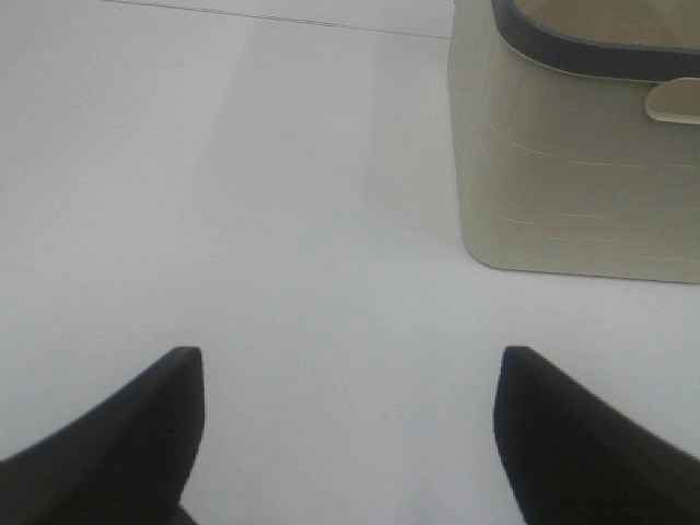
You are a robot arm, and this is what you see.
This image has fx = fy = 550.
Where does the beige bin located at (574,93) sit laterally compared with the fingertips?
123 mm to the right
The beige bin: still ahead of the fingertips after they advance 79 mm in the direction they face? (Y/N)
Y
